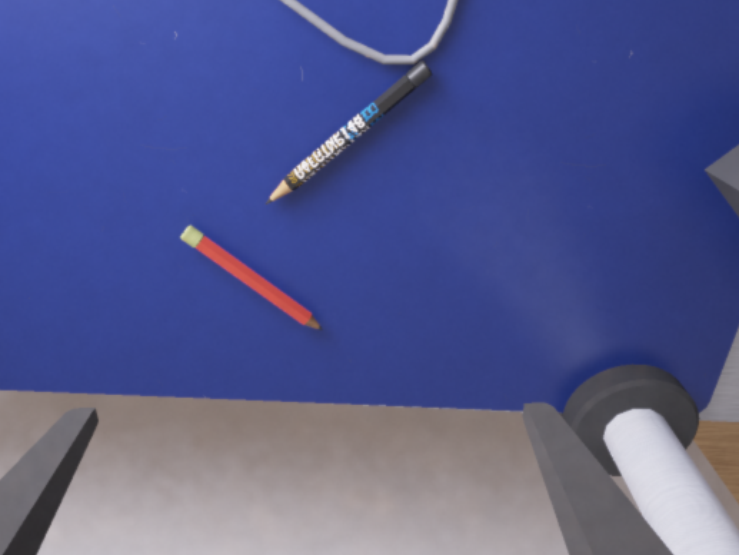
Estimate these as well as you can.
The distance between the camera and the pencil seen at (x=353, y=129) comes out to 35 centimeters.
The camera sees point (x=120, y=539) at a depth of 69 centimeters.
Of point (x=378, y=542) and point (x=415, y=352), the one farther from the camera is point (x=378, y=542).
The distance from the camera to point (x=419, y=358) is 44 centimeters.
